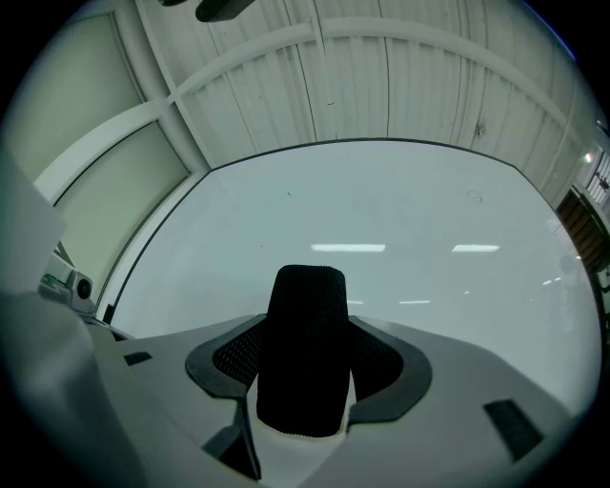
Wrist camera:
Please tell me whether pixel (255, 115) or the whiteboard located at (400, 220) is farther from the camera.
(A) the whiteboard located at (400, 220)
(B) pixel (255, 115)
(B) pixel (255, 115)

As seen in the photo, which lies farther from the camera: pixel (240, 193) or pixel (302, 252)?
(A) pixel (302, 252)
(B) pixel (240, 193)
(B) pixel (240, 193)

Need depth of pixel (324, 226) from the camera.
(A) 119 mm
(B) 627 mm
(C) 360 mm
(D) 207 mm
(D) 207 mm

Need the closer of pixel (338, 318) and pixel (374, 214) to the camera.
(A) pixel (338, 318)
(B) pixel (374, 214)
(A) pixel (338, 318)

camera to pixel (224, 256) distance pls
(A) 211 mm
(B) 420 mm
(C) 837 mm
(A) 211 mm

